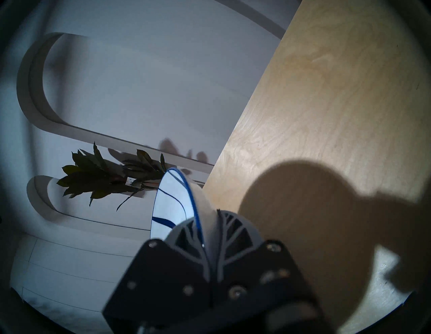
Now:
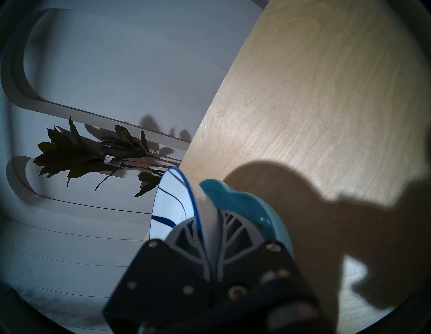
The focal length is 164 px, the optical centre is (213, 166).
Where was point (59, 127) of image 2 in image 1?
[82, 150]
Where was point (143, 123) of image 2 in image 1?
[162, 146]
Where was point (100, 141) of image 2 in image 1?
[122, 164]
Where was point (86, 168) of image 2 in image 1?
[108, 189]
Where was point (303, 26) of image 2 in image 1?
[309, 80]
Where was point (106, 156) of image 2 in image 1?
[128, 178]
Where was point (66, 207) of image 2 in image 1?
[87, 225]
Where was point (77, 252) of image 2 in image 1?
[95, 269]
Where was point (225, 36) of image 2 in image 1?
[237, 63]
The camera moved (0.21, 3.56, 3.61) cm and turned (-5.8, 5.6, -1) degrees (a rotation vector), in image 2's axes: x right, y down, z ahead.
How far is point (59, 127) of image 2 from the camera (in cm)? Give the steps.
Same point in image 1: (82, 150)
Lens distortion: too large to triangulate
Depth ≈ 110.1 cm
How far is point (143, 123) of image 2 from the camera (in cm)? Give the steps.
Same point in image 1: (162, 146)
Lens distortion: small
Corrected for the turn = (162, 146) rotated by (5.8, -5.6, 1) degrees = (143, 127)
Disparity in y = 127 − 123 = 4 px, too small to triangulate
Depth ≈ 149.8 cm
